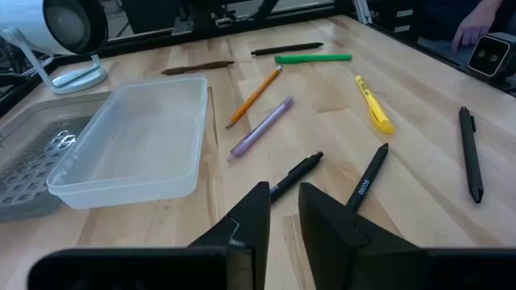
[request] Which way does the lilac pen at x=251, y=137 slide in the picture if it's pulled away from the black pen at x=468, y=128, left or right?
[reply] left
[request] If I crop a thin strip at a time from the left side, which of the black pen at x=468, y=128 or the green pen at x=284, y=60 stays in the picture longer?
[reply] the black pen
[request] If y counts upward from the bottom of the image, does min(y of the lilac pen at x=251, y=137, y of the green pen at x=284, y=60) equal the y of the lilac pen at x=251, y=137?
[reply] yes
